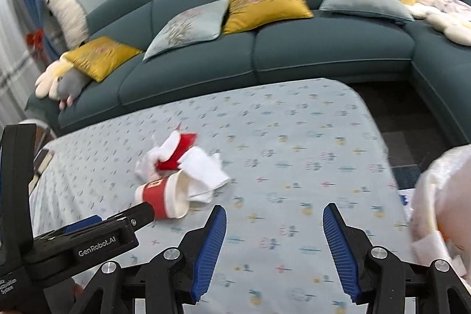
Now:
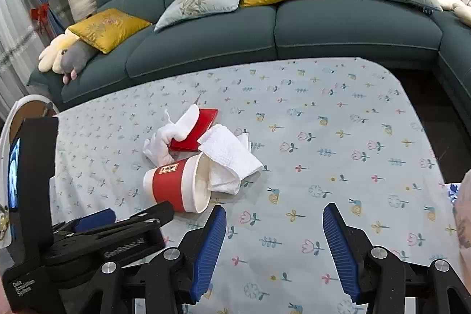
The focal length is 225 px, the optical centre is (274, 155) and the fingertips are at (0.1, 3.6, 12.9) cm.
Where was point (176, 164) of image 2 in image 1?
[160, 180]
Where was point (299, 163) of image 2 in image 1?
[260, 175]
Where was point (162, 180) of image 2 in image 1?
[149, 193]
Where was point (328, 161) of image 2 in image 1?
[285, 172]
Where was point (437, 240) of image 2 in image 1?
[386, 235]
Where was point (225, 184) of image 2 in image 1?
[200, 195]
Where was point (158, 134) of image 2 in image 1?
[147, 156]
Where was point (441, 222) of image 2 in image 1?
[389, 219]
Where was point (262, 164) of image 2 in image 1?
[230, 177]
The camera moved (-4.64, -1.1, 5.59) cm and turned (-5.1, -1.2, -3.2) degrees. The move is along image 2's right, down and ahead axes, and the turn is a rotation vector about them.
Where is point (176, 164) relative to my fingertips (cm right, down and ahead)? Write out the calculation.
Same point in image 1: (160, 180)
Lens distortion: too large to triangulate
Depth ≈ 26.5 cm
Right of the camera ≈ -12.4 cm
Down from the camera ≈ 1.1 cm
Offset = (right, down, depth) − fingertips = (-12.4, 1.1, 26.5) − (0.1, 3.6, 12.9) = (-12.5, -2.5, 13.6) cm
If I closed now, would that point be between the fingertips? no
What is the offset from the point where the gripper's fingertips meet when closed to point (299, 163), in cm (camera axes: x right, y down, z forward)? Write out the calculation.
Same point in image 1: (260, 175)
Lens distortion: small
Corrected for the turn = (260, 175) rotated by (5.1, 1.2, 3.2) degrees = (264, 154)
Disparity in x = 264 − 299 = -35 px
Pixels from centre = 264 − 274 = -10 px
Depth = (focal length × move right − pixels from centre × move ahead) ÷ disparity = (225 × (-4.64) − (-10) × 5.59) ÷ (-35) = (-1044 − (-55.9)) ÷ (-35) = -988.1 ÷ (-35) = 28.2 cm
Right of the camera = (x − centre x) × depth ÷ focal length = (299 − 274) × 28.2 ÷ 225 = 3.1 cm
Down from the camera = (y − centre y) × depth ÷ focal length = (163 − 155) × 28.2 ÷ 225 = 1.0 cm
Offset = (right, down, depth) − fingertips = (3.1, 1.0, 28.2) − (0.1, 3.6, 12.9) = (3.0, -2.6, 15.3) cm
If I closed now, would that point be between the fingertips? no
